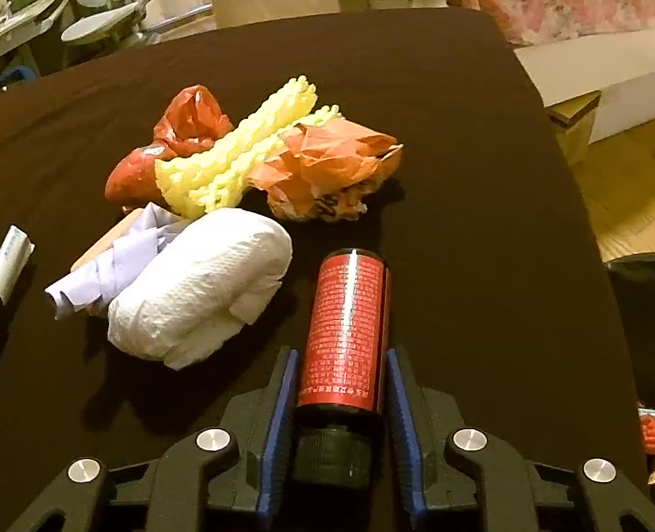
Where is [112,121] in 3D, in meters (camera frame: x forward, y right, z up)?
(0.296, -0.172, 0.113)

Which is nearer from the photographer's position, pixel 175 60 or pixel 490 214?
pixel 490 214

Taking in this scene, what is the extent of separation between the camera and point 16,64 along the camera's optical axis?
1812mm

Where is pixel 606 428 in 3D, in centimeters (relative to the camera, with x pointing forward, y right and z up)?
(10.6, 8.6, -5.2)

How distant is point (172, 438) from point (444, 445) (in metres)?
0.095

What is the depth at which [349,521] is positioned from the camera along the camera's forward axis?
0.349 ft

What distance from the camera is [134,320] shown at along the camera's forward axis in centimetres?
12.0

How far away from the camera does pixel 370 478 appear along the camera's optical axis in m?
0.112

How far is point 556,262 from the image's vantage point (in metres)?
0.149

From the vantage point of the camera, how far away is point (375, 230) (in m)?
0.175

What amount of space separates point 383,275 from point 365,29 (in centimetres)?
28.6

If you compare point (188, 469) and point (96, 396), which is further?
point (96, 396)

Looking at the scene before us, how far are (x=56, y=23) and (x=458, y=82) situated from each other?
9.138 ft

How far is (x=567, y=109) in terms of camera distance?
84.7 cm

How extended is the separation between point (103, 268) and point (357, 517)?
0.118 metres

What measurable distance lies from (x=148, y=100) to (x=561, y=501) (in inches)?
14.05

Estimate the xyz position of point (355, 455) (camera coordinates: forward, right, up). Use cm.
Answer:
(9.9, 0.7, -4.7)

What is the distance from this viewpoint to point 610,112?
994 mm

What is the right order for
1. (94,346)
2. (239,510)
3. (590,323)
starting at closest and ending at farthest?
(239,510), (590,323), (94,346)

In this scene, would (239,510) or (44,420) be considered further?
(44,420)

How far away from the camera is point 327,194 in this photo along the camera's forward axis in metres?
0.157

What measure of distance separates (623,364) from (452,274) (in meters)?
0.072

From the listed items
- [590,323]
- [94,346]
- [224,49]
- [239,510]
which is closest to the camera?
[239,510]
